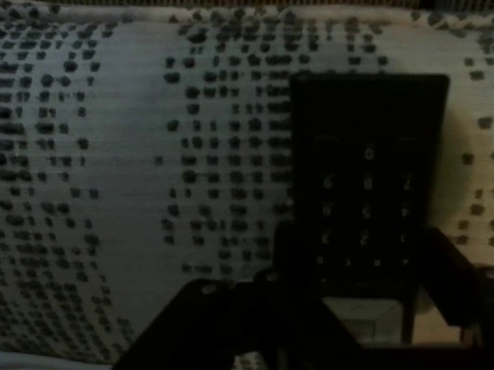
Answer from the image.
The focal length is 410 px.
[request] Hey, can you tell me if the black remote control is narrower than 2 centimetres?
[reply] No.
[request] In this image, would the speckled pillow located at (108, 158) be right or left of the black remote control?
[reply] Left.
